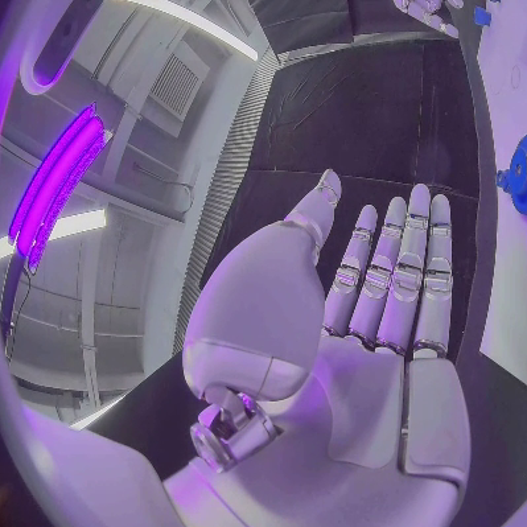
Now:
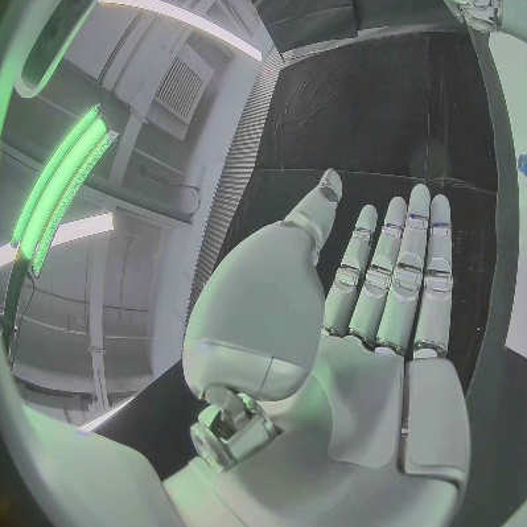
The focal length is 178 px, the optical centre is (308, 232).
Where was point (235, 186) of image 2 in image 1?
[229, 186]
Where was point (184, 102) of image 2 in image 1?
[179, 99]
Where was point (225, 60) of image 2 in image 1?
[221, 58]
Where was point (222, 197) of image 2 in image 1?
[215, 196]
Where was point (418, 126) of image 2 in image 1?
[409, 133]
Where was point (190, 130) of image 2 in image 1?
[184, 127]
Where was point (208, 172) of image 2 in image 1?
[201, 170]
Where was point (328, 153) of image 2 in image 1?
[321, 157]
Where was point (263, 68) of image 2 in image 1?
[259, 68]
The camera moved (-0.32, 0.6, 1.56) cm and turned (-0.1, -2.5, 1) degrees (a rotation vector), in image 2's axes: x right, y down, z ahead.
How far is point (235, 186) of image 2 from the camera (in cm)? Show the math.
In image 1: (229, 186)
Lens distortion: too large to triangulate
Depth: about 128.8 cm
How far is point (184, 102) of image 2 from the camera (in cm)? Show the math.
In image 1: (179, 99)
Lens distortion: too large to triangulate
Depth: about 167.8 cm
